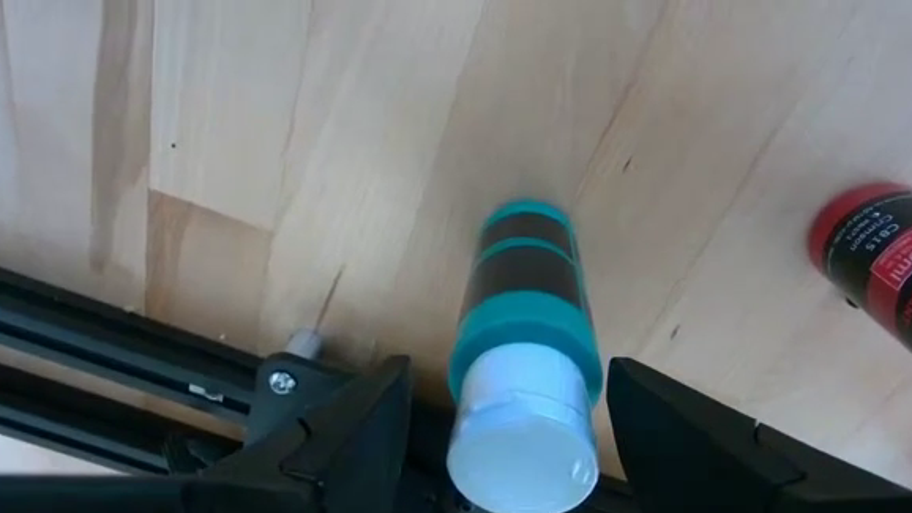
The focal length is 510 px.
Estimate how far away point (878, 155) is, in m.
0.151
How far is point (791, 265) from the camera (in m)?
0.170
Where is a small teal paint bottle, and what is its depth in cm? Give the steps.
Location: (524, 362)
Edge pixels: (450, 359), (598, 359)
Size in pixels = 598 - 450 = 148 px
Real size: about 3.0 cm
Depth = focal length * real size / size in pixels = 510 * 3.0 / 148 = 10.3 cm
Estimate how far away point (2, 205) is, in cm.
19.2
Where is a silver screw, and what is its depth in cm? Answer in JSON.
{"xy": [283, 381], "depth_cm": 18.4}
